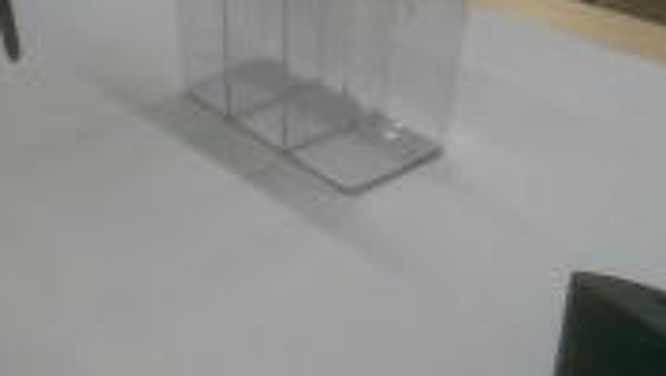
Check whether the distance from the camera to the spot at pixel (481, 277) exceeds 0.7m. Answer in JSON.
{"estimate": false}
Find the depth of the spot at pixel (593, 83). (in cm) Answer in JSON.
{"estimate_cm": 43.2}
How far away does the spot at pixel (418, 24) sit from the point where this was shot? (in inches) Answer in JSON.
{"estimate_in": 12.8}
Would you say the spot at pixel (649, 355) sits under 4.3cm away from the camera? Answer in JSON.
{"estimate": false}
